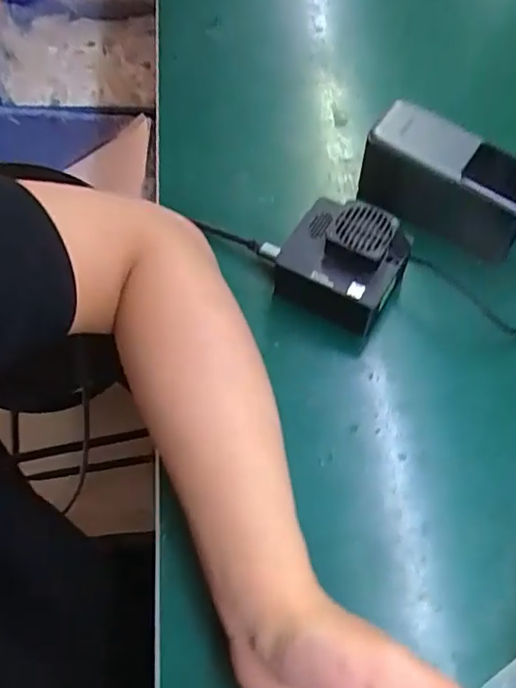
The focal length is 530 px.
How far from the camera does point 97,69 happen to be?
1.52 meters

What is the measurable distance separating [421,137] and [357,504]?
275mm

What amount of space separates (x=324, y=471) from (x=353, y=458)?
0.02 meters

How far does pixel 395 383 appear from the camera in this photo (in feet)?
1.18

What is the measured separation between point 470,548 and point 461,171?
271 mm

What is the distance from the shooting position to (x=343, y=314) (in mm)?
381

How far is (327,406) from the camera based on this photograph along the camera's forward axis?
35.2 centimetres

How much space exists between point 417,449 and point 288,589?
0.486ft

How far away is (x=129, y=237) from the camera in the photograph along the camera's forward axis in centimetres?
31.5

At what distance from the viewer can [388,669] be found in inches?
7.27

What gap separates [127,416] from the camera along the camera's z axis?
0.93m

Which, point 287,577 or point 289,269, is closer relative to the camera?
point 287,577

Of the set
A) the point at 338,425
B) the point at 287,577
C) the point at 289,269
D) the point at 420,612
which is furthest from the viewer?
the point at 289,269

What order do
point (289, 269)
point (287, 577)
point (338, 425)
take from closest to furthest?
point (287, 577) < point (338, 425) < point (289, 269)

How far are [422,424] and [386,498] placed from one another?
6.1 centimetres

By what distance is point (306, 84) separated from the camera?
58.2cm

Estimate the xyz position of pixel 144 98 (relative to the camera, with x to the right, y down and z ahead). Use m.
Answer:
(-0.256, -0.560, 1.515)

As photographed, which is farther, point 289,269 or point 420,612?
point 289,269

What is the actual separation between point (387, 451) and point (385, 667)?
6.36 inches

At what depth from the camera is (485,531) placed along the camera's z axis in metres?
0.30

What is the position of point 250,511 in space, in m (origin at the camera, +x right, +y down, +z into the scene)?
(-0.003, 0.086, 0.256)

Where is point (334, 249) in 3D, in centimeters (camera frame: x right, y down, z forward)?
(5.5, -5.7, 37.6)
